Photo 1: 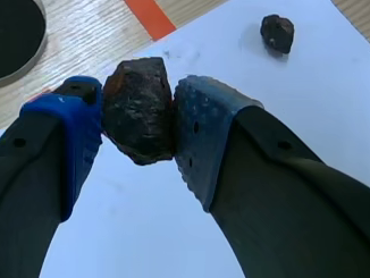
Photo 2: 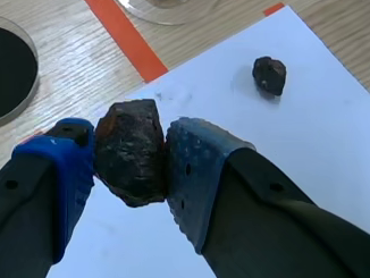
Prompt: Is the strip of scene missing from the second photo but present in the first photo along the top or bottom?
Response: Bottom.

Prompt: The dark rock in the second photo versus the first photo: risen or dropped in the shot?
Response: Dropped.

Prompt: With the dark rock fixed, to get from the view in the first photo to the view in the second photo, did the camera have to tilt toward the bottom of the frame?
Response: No.

